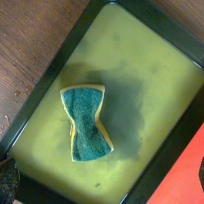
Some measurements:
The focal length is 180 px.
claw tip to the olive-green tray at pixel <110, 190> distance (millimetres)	192
